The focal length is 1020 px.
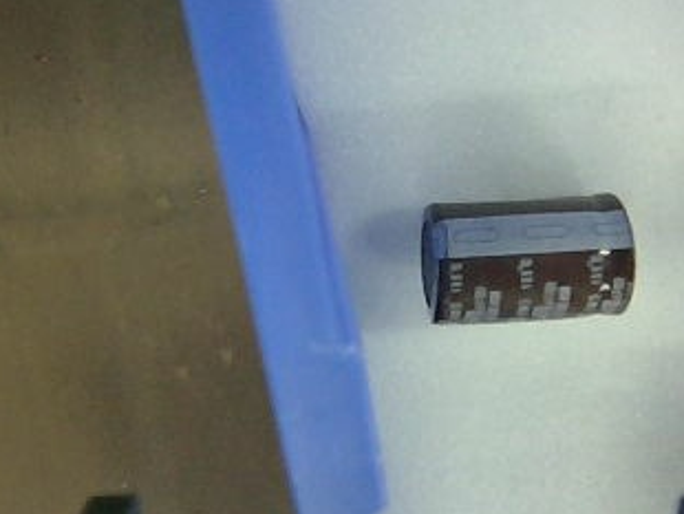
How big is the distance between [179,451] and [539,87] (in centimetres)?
14.7

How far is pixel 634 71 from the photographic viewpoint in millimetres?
269

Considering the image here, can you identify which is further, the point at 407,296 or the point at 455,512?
the point at 455,512

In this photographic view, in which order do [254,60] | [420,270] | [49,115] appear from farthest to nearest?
1. [420,270]
2. [49,115]
3. [254,60]

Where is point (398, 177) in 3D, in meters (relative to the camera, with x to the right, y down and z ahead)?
(0.015, -0.022, 0.275)

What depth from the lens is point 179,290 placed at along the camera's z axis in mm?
285

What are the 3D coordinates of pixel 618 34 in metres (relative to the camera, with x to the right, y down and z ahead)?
(0.072, -0.058, 0.265)

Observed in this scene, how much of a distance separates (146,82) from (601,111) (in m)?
0.120

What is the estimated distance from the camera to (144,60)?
0.259 m

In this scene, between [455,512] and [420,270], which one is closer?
[420,270]

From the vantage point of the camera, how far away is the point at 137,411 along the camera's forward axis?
29.8cm

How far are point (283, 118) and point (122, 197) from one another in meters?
0.145

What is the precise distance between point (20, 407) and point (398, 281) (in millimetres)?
114

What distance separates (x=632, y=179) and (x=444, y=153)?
2.08 inches

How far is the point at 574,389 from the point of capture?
30.7 centimetres

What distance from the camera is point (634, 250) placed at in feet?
0.867

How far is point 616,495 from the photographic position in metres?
0.323

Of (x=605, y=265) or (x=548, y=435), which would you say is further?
(x=548, y=435)

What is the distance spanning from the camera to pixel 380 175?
0.901 feet

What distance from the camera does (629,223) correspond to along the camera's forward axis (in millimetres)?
287

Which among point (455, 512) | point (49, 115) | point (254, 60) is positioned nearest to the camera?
point (254, 60)

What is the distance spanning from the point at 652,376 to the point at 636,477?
0.035 metres

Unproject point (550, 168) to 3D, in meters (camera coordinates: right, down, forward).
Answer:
(0.056, -0.024, 0.278)
